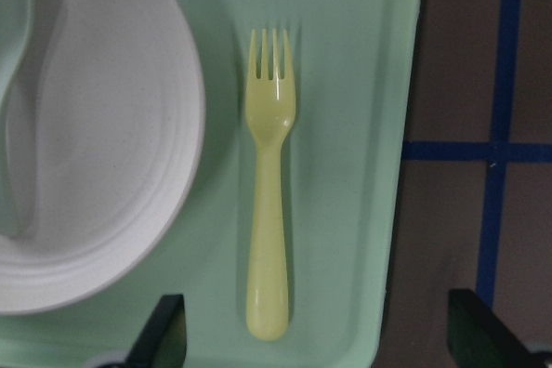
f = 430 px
- Can you tell me the distance from the gripper's fingers to the plate at [107, 112]? (Unit: cm)
- about 13.8 centimeters
